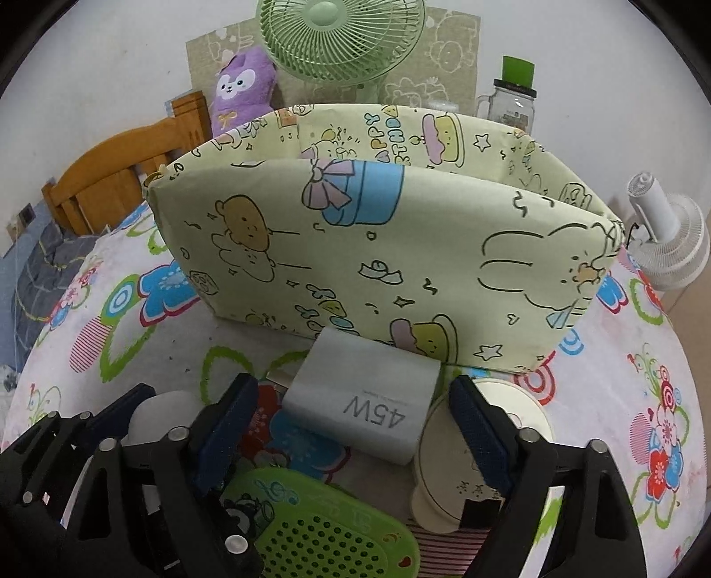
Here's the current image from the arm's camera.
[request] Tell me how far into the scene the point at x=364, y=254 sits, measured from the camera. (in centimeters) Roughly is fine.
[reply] It's roughly 9cm from the lens.
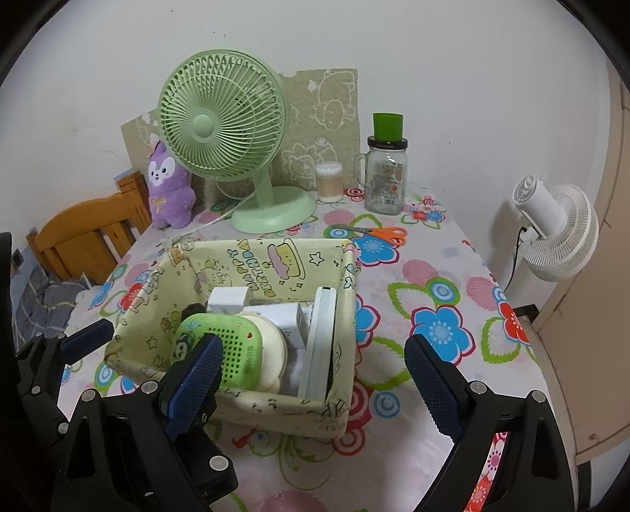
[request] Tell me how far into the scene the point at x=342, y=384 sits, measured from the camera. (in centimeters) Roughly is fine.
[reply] It's roughly 12cm from the lens.
